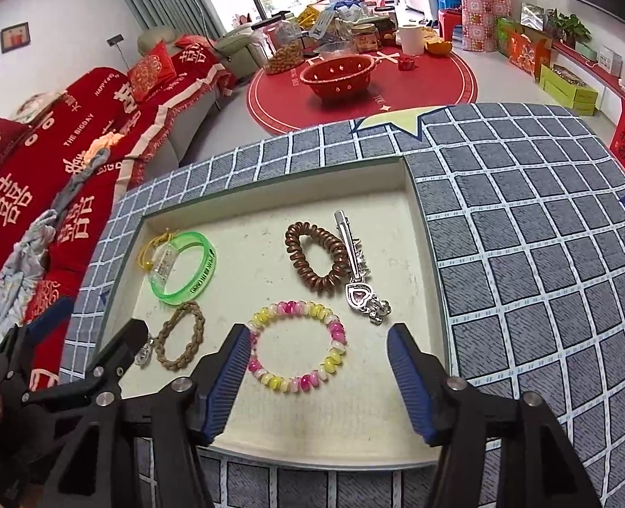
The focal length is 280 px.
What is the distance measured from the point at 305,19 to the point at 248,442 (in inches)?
52.43

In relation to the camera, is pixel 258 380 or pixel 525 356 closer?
pixel 525 356

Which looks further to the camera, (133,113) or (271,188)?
(133,113)

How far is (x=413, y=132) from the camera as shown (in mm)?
271

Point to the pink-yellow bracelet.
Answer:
[298,346]

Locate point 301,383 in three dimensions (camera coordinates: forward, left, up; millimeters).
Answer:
(164, 7, -82)

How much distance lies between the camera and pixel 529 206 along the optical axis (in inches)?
7.18

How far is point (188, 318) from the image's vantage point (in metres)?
0.221

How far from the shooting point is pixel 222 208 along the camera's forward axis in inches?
10.40

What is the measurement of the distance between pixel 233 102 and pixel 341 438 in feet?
7.598

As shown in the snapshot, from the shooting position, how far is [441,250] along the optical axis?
0.191 meters

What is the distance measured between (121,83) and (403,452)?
2435 mm

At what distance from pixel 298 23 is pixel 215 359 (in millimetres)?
1252

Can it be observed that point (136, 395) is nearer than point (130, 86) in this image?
Yes

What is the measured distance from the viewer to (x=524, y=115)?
0.239 m

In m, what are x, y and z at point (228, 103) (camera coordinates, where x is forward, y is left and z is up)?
(1.954, 0.686, 1.217)

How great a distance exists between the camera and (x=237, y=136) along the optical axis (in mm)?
1548

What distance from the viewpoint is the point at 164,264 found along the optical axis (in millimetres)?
256
